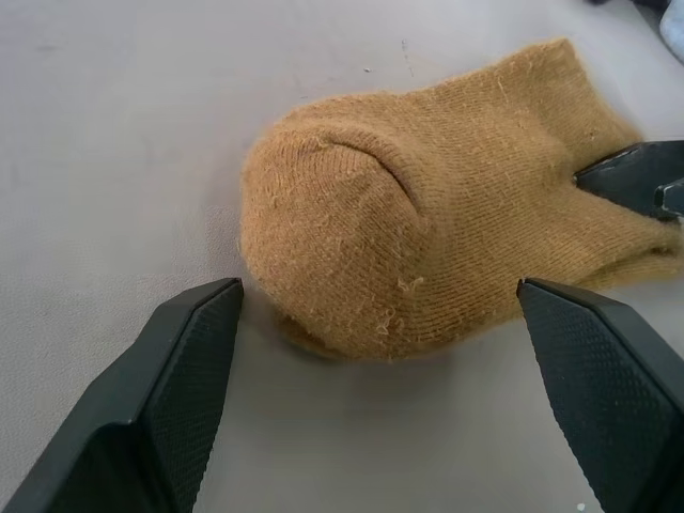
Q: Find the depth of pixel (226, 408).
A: around 0.091 m
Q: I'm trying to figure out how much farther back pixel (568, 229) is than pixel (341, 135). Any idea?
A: around 0.046 m
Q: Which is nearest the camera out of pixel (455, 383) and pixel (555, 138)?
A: pixel (455, 383)
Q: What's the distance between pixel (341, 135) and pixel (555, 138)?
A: around 0.099 m
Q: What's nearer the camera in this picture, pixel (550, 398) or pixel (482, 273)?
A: pixel (550, 398)
